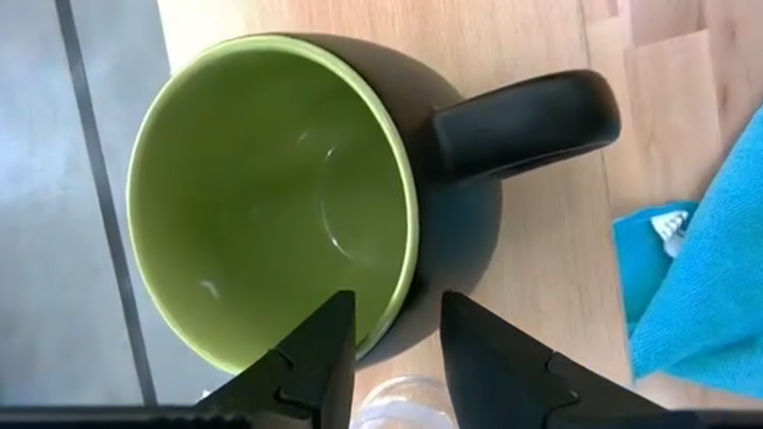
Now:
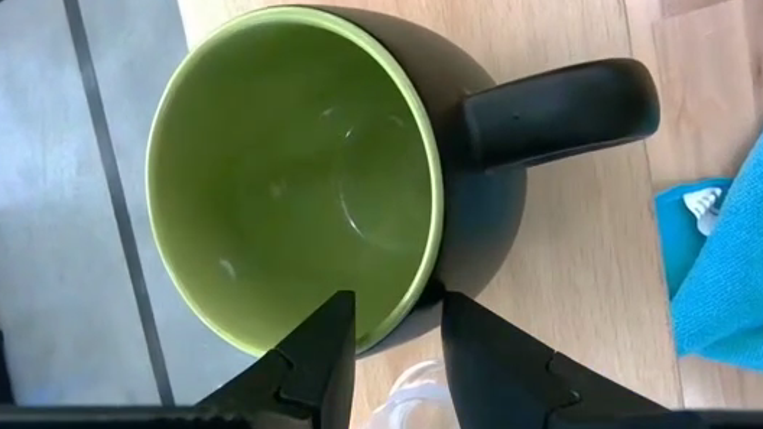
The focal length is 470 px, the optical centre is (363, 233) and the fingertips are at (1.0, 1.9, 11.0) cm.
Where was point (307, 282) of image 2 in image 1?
[287, 301]
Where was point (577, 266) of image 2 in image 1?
[540, 289]
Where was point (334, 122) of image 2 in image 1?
[311, 143]
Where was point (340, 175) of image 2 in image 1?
[321, 194]
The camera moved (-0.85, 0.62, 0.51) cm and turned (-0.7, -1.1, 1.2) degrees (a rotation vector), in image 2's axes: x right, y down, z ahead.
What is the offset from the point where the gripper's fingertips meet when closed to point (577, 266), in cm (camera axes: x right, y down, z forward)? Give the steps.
Same point in image 1: (540, 289)
Lens distortion: small
Corrected for the turn = (540, 289) rotated by (0.7, 1.1, -1.2) degrees = (551, 280)
Disparity in x = 551 - 577 = -26 px
Pixels from centre = 551 - 363 = 188 px
Depth = (focal length · move right - pixels from centre · move ahead) / disparity = (470 · (-0.85) - 188 · 0.51) / (-26) = (-399.5 - 95.88) / (-26) = -495.38 / (-26) = 19.1 cm
Right of the camera = (x - centre x) · depth / focal length = (577 - 363) · 19.1 / 470 = 8.7 cm
Down from the camera = (y - centre y) · depth / focal length = (266 - 233) · 19.1 / 470 = 1.3 cm
From the fingertips = (right, down, depth) - fingertips = (8.7, 1.3, 19.1) - (1.0, 1.9, 11.0) = (7.7, -0.6, 8.1) cm
Between the fingers? no
